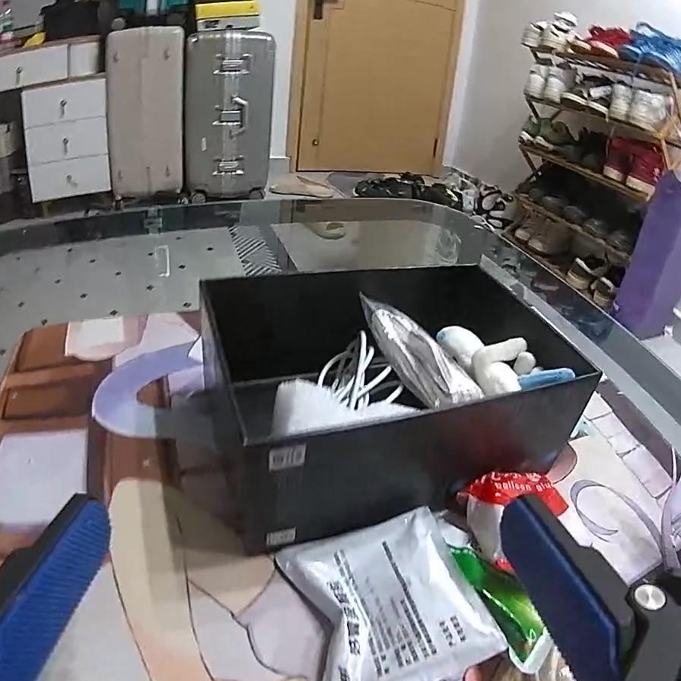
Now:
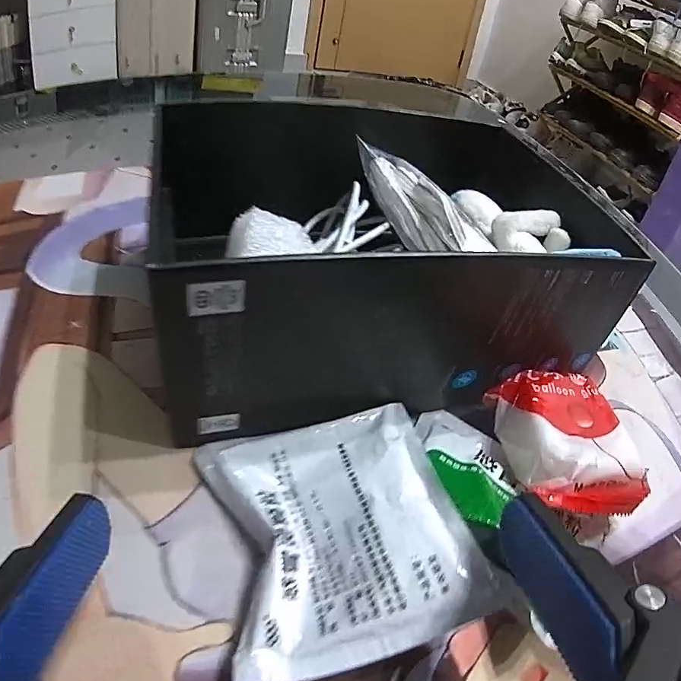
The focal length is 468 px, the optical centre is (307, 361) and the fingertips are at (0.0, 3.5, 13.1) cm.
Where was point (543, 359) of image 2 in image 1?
[518, 462]
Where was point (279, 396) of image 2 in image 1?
[326, 512]
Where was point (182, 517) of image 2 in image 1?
[261, 604]
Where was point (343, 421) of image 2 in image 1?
[383, 525]
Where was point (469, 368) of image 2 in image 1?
[461, 477]
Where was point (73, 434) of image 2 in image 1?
[163, 551]
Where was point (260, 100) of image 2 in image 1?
[282, 277]
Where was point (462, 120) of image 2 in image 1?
[443, 265]
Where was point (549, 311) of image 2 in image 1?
[518, 429]
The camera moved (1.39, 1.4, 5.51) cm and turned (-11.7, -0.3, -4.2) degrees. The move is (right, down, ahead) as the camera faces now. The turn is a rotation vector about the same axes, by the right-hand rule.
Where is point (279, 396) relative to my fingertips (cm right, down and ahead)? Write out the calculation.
In image 1: (326, 512)
Lens distortion: small
Corrected for the turn = (326, 512) rotated by (11.7, 0.3, 4.2) degrees = (320, 413)
Disparity in x = 320 − 279 = 41 px
Pixels from centre = 320 − 307 = 13 px
Depth = (focal length × move right − pixels from centre × move ahead) ÷ disparity = (468 × 1.39 − 13 × 5.51) ÷ 41 = (650.52 − 71.63) ÷ 41 = 578.89 ÷ 41 = 14.1 cm
Right of the camera = (x − centre x) × depth ÷ focal length = (279 − 307) × 14.1 ÷ 468 = -0.8 cm
Down from the camera = (y − centre y) × depth ÷ focal length = (396 − 361) × 14.1 ÷ 468 = 1.1 cm
Offset = (right, down, depth) − fingertips = (-0.8, 1.1, 14.1) − (0.0, 3.5, 13.1) = (-0.8, -2.4, 1.0) cm
Would closing now pinch that exact spot? no
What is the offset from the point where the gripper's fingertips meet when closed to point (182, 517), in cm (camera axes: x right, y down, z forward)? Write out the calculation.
In image 1: (261, 604)
Lens distortion: large, but it has little effect on this depth
Corrected for the turn = (261, 604) rotated by (11.7, 0.3, 4.2) degrees = (254, 489)
Disparity in x = 254 − 182 = 72 px
Pixels from centre = 254 − 307 = -53 px
Depth = (focal length × move right − pixels from centre × move ahead) ÷ disparity = (468 × 1.39 − (-53) × 5.51) ÷ 72 = (650.52 − (-292.03)) ÷ 72 = 942.55 ÷ 72 = 13.1 cm
Right of the camera ≈ -3.7 cm
Down from the camera ≈ 4.6 cm
Offset = (right, down, depth) − fingertips = (-3.7, 4.6, 13.1) − (0.0, 3.5, 13.1) = (-3.7, 1.1, 0.0) cm
Would closing now pinch that exact spot? maybe
